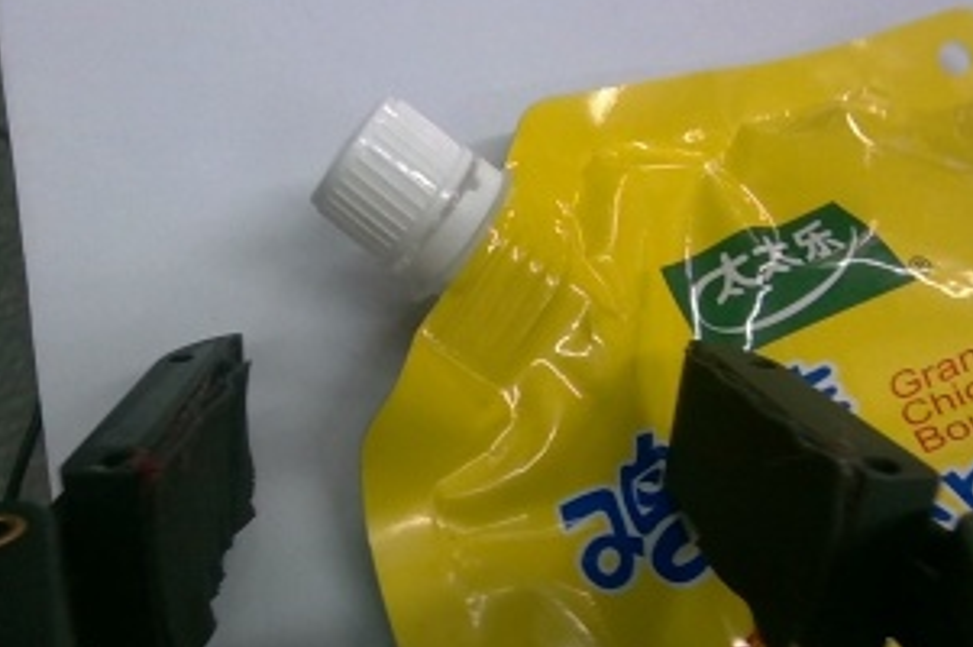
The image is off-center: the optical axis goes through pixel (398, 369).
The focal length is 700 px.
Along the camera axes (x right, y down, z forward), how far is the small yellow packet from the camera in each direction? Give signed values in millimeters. [60, -23, 100]
